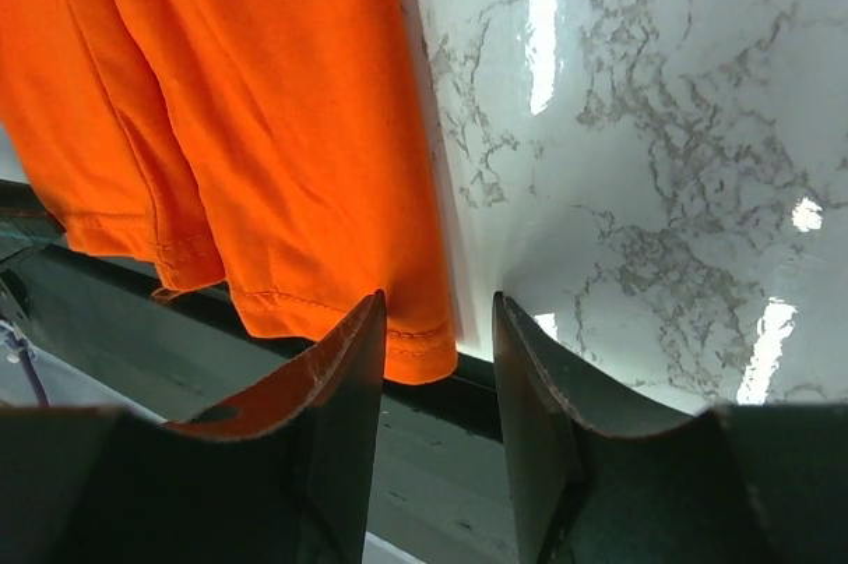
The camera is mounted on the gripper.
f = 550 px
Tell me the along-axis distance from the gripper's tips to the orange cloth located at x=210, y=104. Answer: 2.1 inches
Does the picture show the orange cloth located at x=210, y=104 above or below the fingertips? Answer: above
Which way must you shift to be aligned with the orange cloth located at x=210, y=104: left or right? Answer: left
